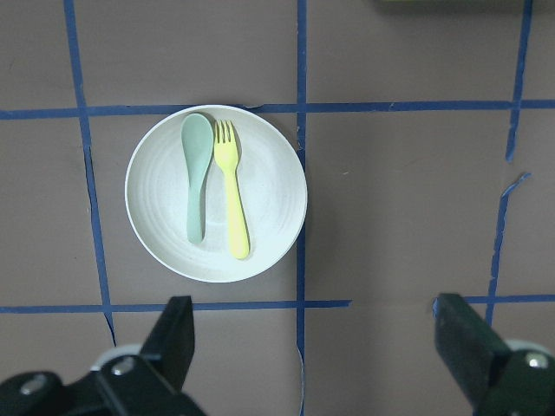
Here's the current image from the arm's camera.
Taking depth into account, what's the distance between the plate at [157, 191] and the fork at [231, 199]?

From the plate at [157, 191] to the fork at [231, 199] it is 0.084 m.

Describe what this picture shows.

A robot gripper is above a grey surface marked with a grid of blue tape, where a white plate holds a pale green spoon and a yellow fork.

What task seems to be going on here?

The gripper seems to be placing utensils on a plate or picking them up from it.

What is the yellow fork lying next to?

A pale green spoon

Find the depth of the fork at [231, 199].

Relative to the camera, the fork at [231, 199] sits at a depth of 0.455 m.

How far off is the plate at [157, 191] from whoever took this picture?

From the viewpoint of this photo, the plate at [157, 191] is 0.454 m away.

